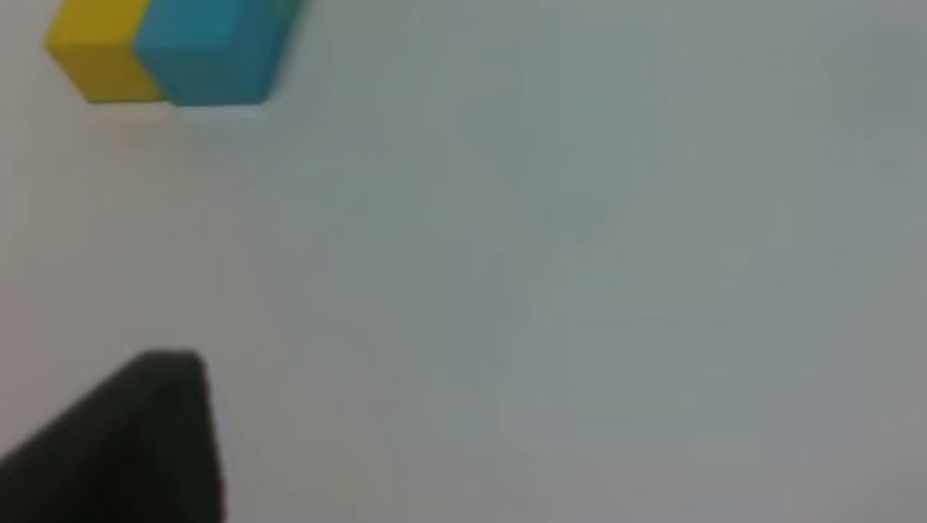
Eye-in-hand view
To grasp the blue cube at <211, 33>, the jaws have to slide left.
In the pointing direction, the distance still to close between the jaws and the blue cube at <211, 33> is 34.5 cm.
